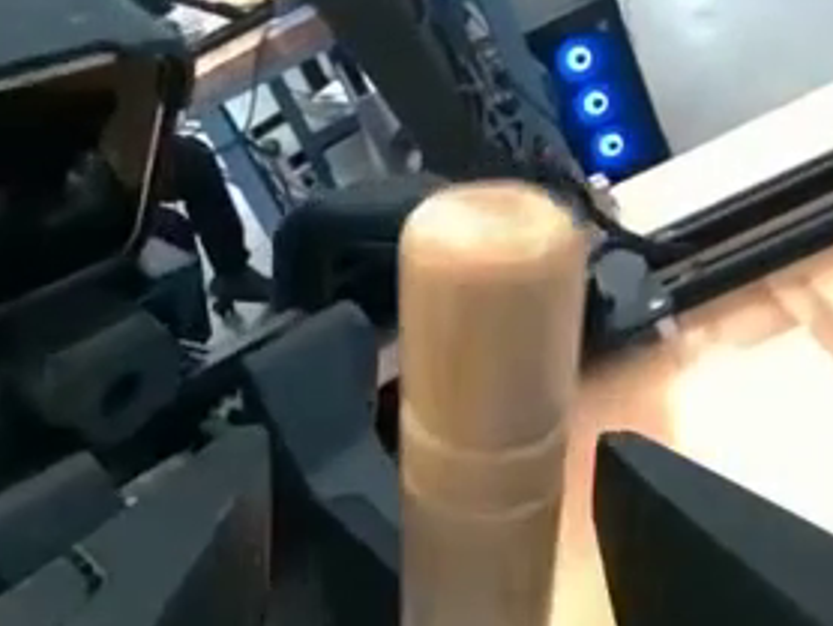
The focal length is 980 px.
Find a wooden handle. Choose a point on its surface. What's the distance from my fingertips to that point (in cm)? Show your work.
Where the fingertips would meet: pixel (446, 474), depth ≈ 10.9 cm
Wooden handle: pixel (492, 241), depth ≈ 8.3 cm
Ahead = object depth − fingertip depth = 8.3 − 10.9 = -2.6 cm
Right of the fingertips ≈ 0.2 cm
Down from the fingertips ≈ -2.4 cm
Straight-line distance = √(ahead² + right² + down²) = √((-2.6)² + 0.2² + (-2.4)²) = 3.5 cm
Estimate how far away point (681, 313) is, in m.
0.63
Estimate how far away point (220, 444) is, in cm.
9.8
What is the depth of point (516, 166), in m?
0.55
